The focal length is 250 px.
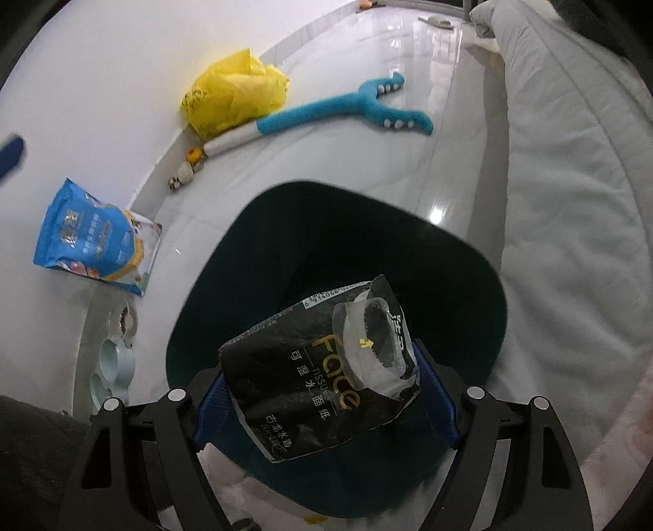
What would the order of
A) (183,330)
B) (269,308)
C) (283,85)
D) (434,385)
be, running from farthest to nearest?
1. (283,85)
2. (269,308)
3. (183,330)
4. (434,385)

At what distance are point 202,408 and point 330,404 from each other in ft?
0.148

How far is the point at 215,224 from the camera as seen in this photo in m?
0.557

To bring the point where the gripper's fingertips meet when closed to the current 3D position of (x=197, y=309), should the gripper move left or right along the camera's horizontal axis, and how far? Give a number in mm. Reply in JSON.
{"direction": "left", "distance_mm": 110}

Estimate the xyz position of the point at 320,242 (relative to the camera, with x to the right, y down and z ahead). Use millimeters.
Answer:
(-6, -35, 263)

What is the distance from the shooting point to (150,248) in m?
0.561

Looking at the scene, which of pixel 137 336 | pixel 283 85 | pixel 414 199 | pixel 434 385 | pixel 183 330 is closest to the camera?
pixel 434 385

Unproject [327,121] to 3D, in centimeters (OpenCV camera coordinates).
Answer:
(0.3, -41.4, 58.3)

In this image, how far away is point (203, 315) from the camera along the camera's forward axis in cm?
19.9

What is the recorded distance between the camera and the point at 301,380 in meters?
0.084

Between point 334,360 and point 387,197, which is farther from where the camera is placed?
point 387,197

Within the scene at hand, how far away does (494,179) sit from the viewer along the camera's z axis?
1.457 feet

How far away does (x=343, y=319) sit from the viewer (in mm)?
87

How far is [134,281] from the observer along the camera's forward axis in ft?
1.735

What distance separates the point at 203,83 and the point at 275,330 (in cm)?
78.2

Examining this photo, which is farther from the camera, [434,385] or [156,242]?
[156,242]

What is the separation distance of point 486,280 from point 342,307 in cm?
11.7

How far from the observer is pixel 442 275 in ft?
0.622

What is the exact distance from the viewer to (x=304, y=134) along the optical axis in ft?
1.912

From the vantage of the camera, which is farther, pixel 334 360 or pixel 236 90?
pixel 236 90

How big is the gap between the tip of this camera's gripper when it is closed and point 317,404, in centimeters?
4.9

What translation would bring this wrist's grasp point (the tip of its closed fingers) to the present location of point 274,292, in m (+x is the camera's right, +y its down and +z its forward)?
(-0.062, -0.016, 0.167)

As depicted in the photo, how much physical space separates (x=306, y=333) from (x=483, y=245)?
45.9 cm

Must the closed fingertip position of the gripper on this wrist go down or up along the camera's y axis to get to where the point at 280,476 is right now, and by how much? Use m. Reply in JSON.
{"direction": "down", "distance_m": 0.115}

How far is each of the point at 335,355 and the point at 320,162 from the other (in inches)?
21.39

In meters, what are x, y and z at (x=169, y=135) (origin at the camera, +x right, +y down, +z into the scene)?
(-0.473, -0.422, 0.560)
